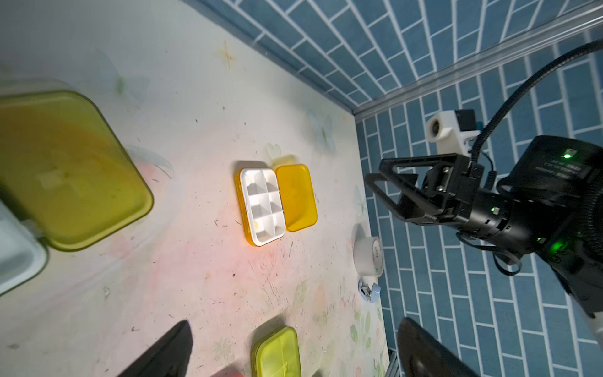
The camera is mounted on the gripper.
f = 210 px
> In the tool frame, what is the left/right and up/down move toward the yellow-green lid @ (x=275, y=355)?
Left by 2.4 centimeters, down by 19.0 centimeters.
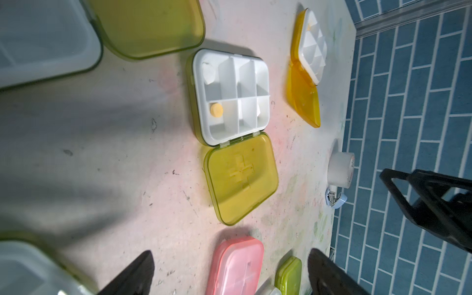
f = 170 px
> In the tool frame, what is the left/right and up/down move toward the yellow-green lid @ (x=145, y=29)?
Left by 5.3 centimeters, up by 10.9 centimeters.
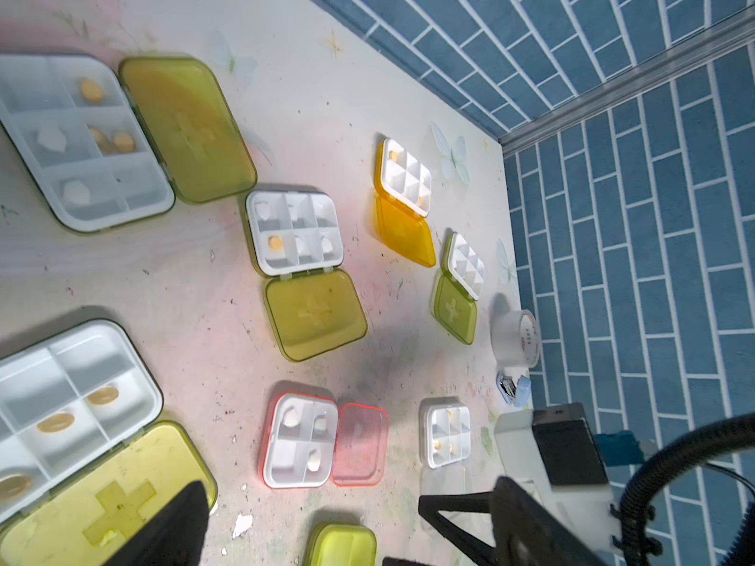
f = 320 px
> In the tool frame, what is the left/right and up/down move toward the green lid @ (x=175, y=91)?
Left by 13.2 centimeters, up by 11.4 centimeters.
